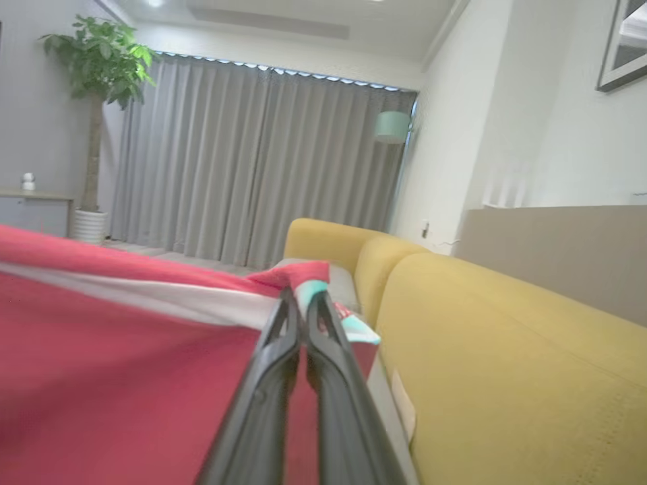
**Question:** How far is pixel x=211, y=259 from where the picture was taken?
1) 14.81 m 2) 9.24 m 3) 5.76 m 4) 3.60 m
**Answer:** 4

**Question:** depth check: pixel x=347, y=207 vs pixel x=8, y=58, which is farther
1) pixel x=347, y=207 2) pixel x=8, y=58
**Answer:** 1

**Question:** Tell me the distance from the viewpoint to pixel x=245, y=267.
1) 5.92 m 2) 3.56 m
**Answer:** 2

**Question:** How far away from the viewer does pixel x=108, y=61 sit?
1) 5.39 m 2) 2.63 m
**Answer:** 2

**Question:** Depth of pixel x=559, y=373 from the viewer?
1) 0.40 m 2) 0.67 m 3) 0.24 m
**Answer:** 1

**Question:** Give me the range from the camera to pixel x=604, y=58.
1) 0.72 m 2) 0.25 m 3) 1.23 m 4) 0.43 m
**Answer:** 3

